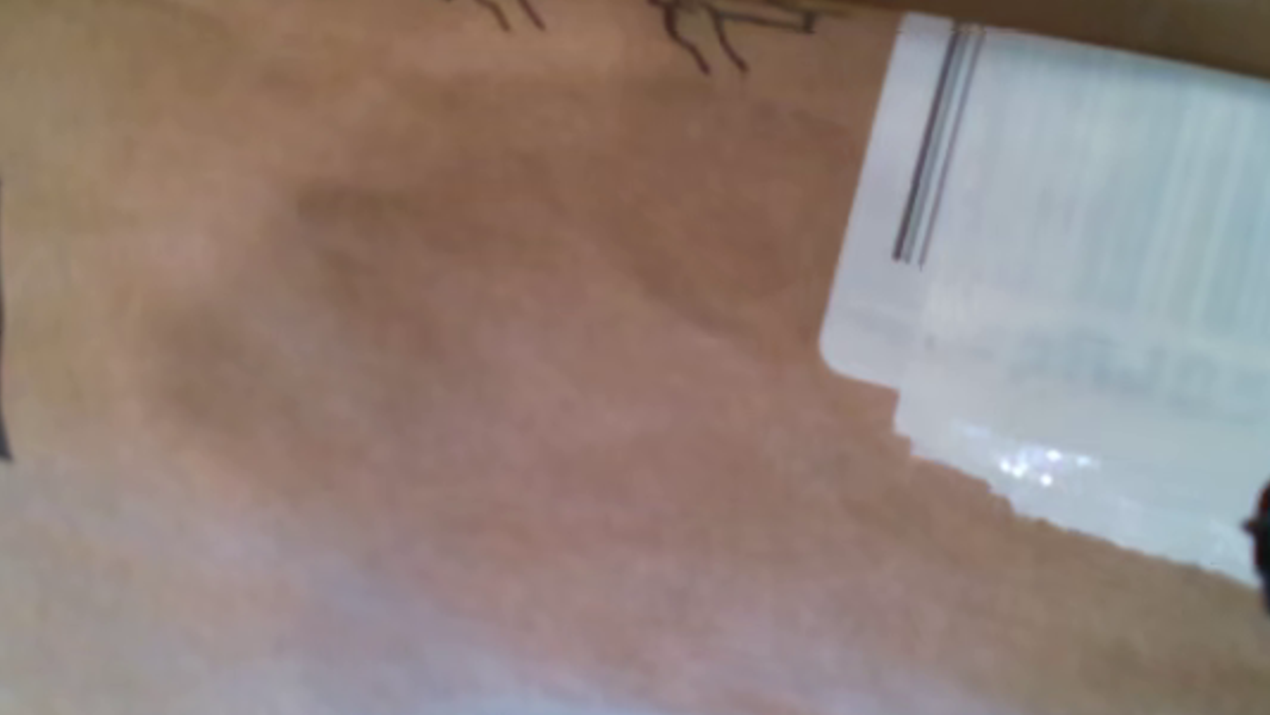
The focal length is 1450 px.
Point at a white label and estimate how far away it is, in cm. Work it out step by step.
Position in the image: (1078, 299)
Opposite edges: (1042, 517), (1160, 60)
Apparent size = sqrt((1160 - 1042)^2 + (517 - 60)^2) = 472 px
Real size ≈ 4.6 cm
Distance = focal length * real size / apparent size = 1450 * 4.6 / 472 = 14.1 cm
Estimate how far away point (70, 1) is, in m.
0.164
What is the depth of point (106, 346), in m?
0.174
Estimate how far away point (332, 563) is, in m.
0.175
